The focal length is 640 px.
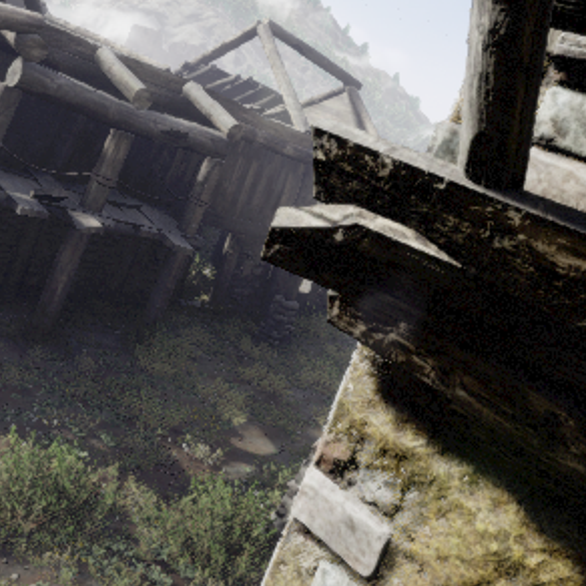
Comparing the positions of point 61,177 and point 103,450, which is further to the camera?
point 61,177

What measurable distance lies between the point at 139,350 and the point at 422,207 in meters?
12.1

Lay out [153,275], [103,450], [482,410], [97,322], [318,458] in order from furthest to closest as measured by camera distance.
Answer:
[153,275] > [97,322] > [103,450] > [318,458] > [482,410]

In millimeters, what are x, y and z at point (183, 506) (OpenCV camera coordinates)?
(-1421, 2746, 9232)

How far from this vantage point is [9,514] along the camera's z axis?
7.97 metres

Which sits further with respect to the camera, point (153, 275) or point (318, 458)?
point (153, 275)

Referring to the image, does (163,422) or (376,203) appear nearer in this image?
(376,203)

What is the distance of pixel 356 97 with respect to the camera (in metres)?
23.9

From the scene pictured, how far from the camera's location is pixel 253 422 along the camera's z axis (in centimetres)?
1331

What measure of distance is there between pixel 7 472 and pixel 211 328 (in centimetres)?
900

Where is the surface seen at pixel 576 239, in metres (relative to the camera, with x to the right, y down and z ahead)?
(1.13, -0.22, 2.47)

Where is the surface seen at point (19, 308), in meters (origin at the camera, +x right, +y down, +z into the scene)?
(-5.78, 0.19, 14.24)

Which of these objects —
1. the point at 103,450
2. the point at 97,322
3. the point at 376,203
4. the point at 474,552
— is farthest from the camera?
the point at 97,322

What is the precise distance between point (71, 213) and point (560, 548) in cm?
1045

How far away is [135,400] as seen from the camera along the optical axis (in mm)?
11884

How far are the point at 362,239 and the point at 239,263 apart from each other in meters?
15.6

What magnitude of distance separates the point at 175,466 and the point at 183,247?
4.38 m

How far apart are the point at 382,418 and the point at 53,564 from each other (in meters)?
5.23

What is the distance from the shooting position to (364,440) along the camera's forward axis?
172 inches

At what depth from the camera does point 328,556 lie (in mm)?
4555

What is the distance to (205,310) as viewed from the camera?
18.2 m

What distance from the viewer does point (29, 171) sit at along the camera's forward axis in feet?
44.2

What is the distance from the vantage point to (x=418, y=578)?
164 inches
